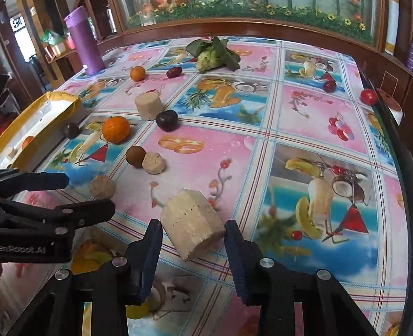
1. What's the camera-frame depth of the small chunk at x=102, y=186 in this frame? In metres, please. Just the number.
0.17
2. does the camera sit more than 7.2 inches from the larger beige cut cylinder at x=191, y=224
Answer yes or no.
No.
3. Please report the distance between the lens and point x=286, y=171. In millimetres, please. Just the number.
178
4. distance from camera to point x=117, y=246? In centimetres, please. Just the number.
14
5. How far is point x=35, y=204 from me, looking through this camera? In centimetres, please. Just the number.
18
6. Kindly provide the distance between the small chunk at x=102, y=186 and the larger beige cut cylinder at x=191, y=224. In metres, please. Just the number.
0.11
